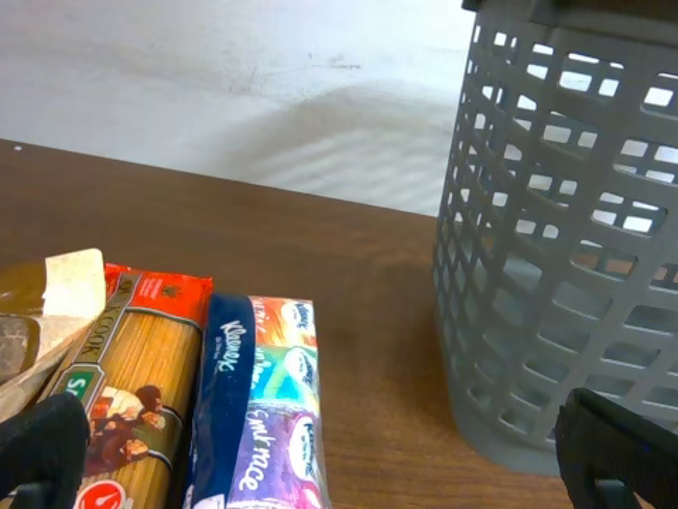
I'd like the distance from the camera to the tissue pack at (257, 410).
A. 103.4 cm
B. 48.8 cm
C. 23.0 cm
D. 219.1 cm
C
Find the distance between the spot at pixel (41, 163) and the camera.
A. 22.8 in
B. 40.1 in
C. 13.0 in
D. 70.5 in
A
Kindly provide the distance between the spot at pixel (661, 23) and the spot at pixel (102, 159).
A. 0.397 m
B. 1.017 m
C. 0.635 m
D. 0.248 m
C
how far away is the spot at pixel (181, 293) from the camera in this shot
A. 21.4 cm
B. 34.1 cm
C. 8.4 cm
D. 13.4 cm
B
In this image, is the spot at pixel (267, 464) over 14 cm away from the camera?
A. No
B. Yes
B
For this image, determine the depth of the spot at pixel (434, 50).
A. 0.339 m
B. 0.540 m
B
